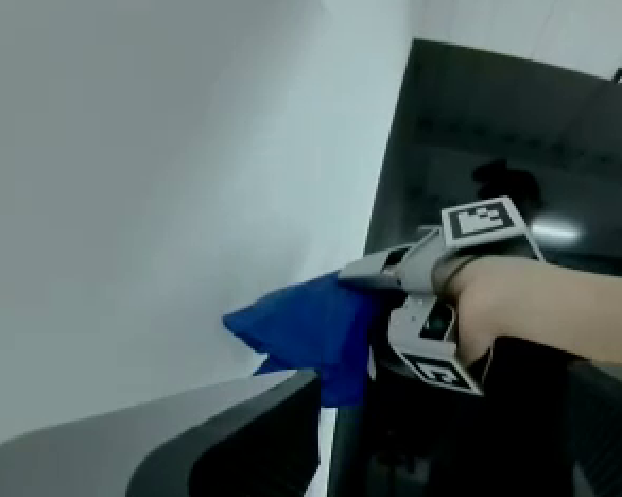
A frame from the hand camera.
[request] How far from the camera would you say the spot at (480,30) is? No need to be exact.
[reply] 1425mm
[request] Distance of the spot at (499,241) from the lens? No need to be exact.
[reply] 228mm
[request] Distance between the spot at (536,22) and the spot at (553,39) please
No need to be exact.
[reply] 164mm
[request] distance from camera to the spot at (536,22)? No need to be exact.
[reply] 1196mm
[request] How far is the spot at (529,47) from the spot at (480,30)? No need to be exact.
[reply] 329mm
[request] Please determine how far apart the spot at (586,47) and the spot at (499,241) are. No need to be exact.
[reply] 2013mm
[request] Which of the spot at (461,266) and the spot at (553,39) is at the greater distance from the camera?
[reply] The spot at (553,39)
